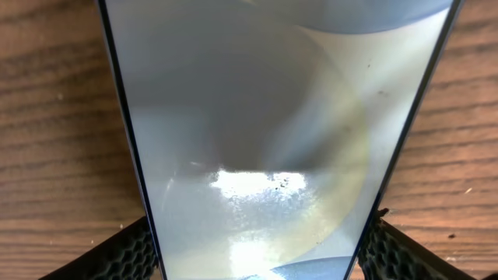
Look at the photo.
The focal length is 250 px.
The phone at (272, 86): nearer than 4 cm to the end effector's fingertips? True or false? false
